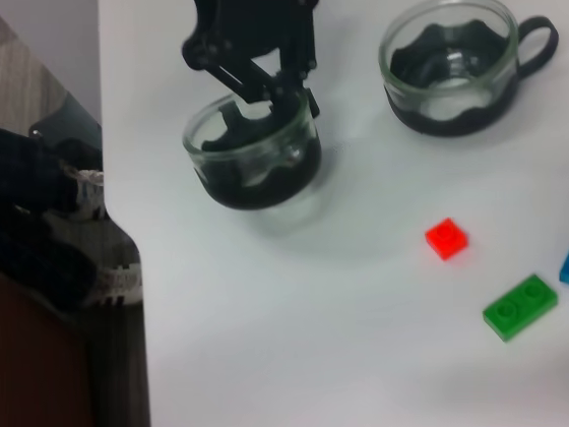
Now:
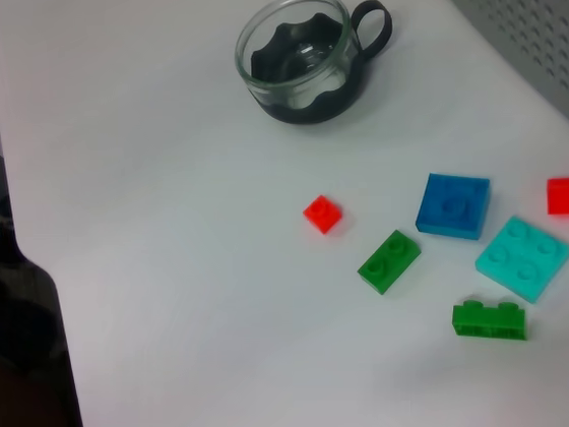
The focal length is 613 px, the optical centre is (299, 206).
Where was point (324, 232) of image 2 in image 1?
[444, 258]
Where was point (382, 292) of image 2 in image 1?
[507, 339]
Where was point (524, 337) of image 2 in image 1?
out of view
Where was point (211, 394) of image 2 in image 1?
[298, 409]
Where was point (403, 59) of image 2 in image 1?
[560, 84]
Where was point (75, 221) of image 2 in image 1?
[170, 190]
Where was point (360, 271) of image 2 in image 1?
[485, 313]
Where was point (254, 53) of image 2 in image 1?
[396, 50]
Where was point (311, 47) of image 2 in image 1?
[460, 53]
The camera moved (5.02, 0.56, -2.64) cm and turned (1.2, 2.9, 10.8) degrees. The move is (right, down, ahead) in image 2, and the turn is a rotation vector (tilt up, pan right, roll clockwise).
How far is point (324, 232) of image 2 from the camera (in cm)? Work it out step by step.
Same point in image 1: (444, 258)
Lens distortion: small
Without the rotation = (444, 258) rotated by (-1.2, -2.9, -10.8) degrees = (420, 245)
Shift in x = 420 - 324 = 96 px
Pixels from centre = 420 - 299 = 121 px
Depth = (focal length · move right - pixels from centre · move ahead) / shift = (613 · 5.02 - 121 · (-2.64)) / 96 = (3077.26 - (-319.44)) / 96 = 3396.7 / 96 = 35.4 cm
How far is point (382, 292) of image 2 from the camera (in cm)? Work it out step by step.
Same point in image 1: (507, 339)
Lens distortion: small
Without the rotation = (507, 339) rotated by (-1.2, -2.9, -10.8) degrees = (496, 312)
Shift in x = 496 - 382 = 114 px
Pixels from centre = 496 - 299 = 197 px
Depth = (focal length · move right - pixels from centre · move ahead) / shift = (613 · 5.02 - 197 · (-2.64)) / 114 = (3077.26 - (-520.08)) / 114 = 3597.34 / 114 = 31.6 cm
